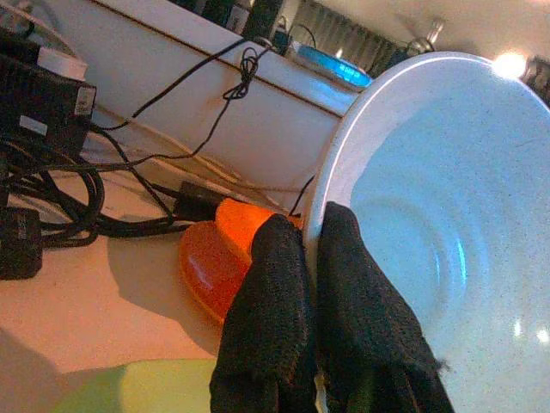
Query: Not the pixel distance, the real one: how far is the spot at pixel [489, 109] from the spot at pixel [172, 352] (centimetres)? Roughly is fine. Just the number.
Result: 24
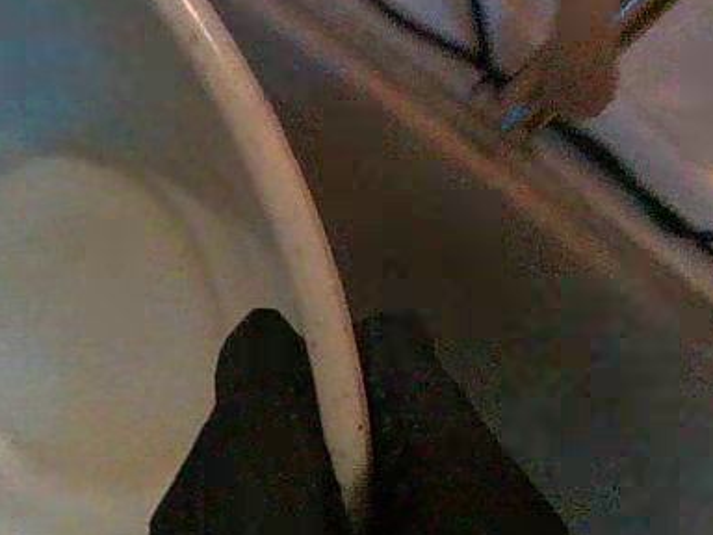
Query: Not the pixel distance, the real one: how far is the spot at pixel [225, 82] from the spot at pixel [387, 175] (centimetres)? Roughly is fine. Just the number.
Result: 24
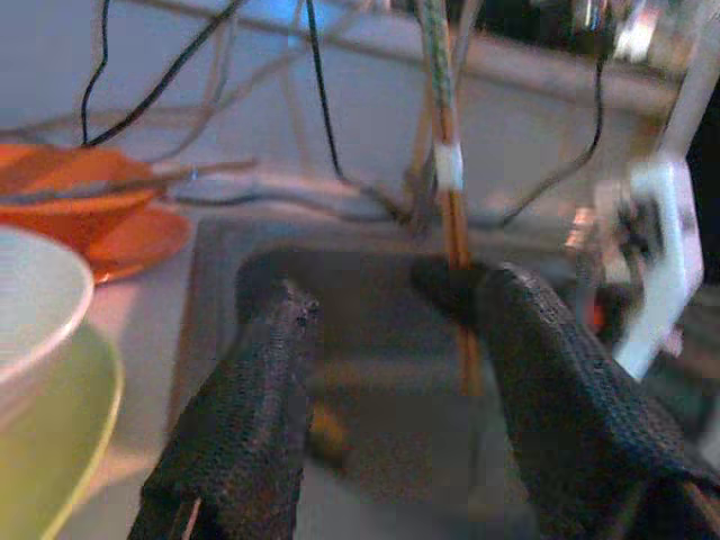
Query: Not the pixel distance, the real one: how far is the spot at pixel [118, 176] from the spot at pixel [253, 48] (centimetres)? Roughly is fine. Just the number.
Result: 19
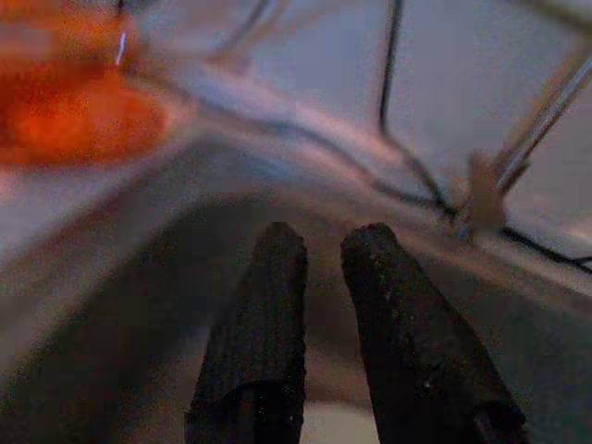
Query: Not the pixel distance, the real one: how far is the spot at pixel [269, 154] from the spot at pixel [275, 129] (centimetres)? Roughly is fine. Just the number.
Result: 5
